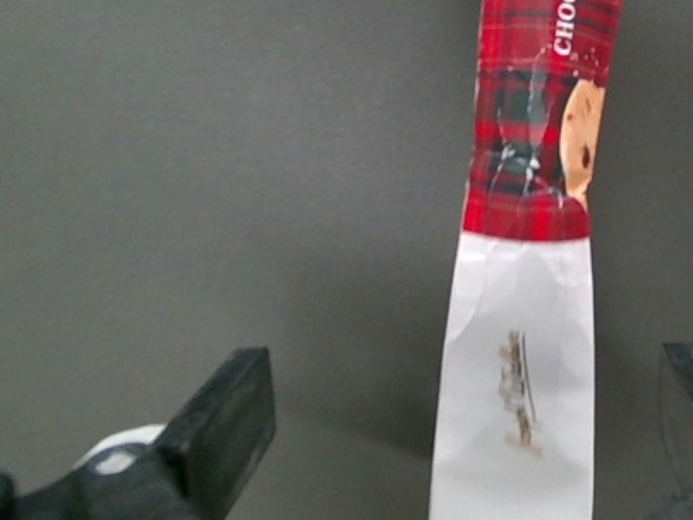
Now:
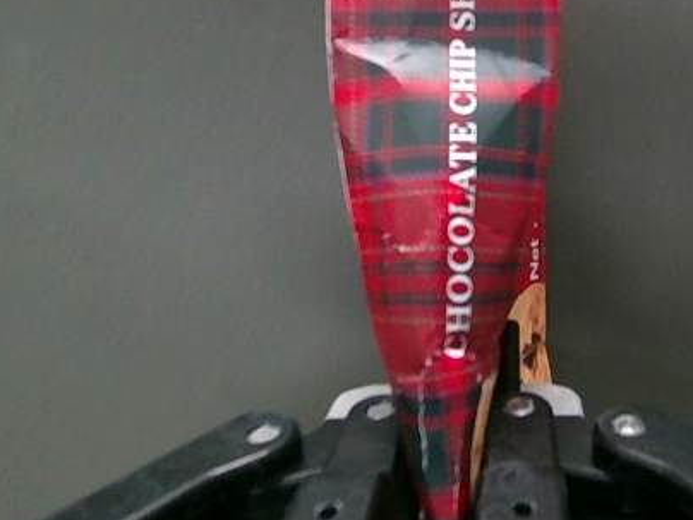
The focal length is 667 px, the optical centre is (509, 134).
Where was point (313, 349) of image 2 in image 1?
[346, 189]
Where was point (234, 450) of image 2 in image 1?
on the gripper
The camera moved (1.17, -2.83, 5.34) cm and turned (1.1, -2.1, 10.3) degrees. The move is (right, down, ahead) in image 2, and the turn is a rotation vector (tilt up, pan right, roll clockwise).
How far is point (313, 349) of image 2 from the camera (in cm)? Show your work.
Same point in image 1: (346, 189)
Lens distortion: small
With the camera's turn undone = (346, 189) rotated by (-1.1, 2.1, -10.3) degrees = (385, 227)
Parallax in y = 227 - 349 = -122 px
Pixels from centre = 227 - 134 = 93 px
Depth = (focal length × move down - pixels from centre × move ahead) / parallax = (667 × (-2.83) - 93 × 5.34) / (-122) = (-1887.61 - 496.62) / (-122) = -2384.23 / (-122) = 19.5 cm
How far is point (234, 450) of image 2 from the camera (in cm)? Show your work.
Same point in image 1: it moves with the camera, so can't triangulate
Depth by eye ≈ 10.4 cm
